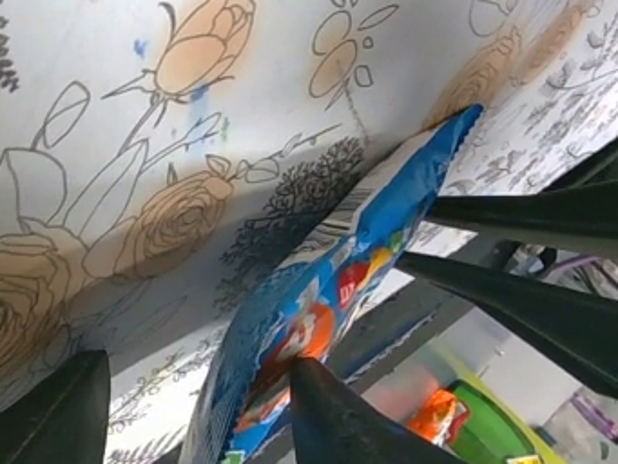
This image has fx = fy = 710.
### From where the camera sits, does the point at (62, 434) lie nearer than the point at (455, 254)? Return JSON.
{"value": true}

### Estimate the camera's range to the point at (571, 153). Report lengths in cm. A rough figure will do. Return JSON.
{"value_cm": 37}

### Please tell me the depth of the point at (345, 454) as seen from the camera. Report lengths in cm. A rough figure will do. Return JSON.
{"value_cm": 9}

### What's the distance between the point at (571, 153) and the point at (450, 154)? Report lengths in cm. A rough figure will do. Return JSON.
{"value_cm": 20}

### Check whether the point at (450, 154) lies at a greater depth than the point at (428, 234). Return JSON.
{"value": false}

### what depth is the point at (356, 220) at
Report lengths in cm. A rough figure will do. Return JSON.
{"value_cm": 16}

